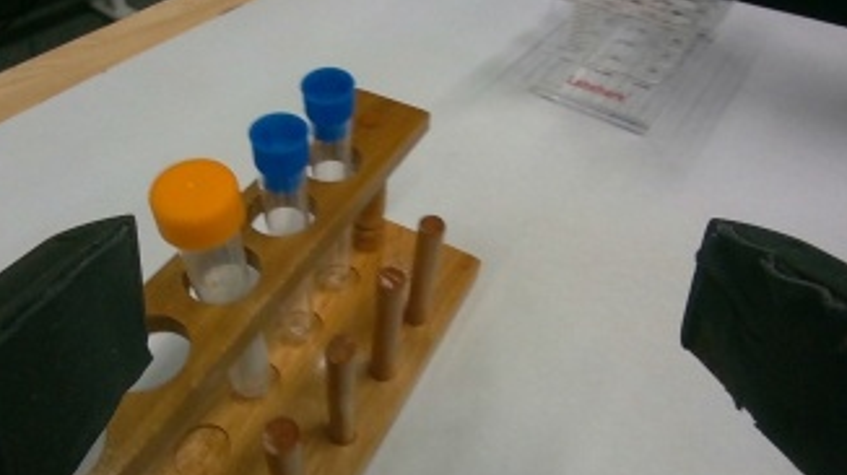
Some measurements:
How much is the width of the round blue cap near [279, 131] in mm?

15 mm

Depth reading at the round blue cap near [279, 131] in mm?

154 mm

